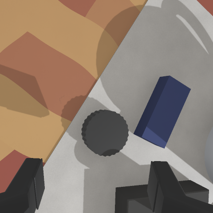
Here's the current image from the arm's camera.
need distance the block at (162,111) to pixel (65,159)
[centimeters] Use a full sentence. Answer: Pixel (65,159) lies at a distance from the block at (162,111) of about 9.0 centimeters.
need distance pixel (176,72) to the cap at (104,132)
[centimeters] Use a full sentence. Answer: The cap at (104,132) lies at a distance from pixel (176,72) of about 9.2 centimeters.
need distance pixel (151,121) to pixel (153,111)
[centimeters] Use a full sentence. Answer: Pixel (153,111) lies at a distance from pixel (151,121) of about 0.9 centimeters.
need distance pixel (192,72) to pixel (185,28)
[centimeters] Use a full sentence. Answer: Pixel (185,28) lies at a distance from pixel (192,72) of about 4.2 centimeters.
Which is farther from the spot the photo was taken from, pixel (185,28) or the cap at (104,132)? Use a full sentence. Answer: Of the pair pixel (185,28) and the cap at (104,132), the one farther out is pixel (185,28).
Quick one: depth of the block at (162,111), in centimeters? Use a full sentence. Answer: Looking through the camera, the block at (162,111) is about 19.2 centimeters away.
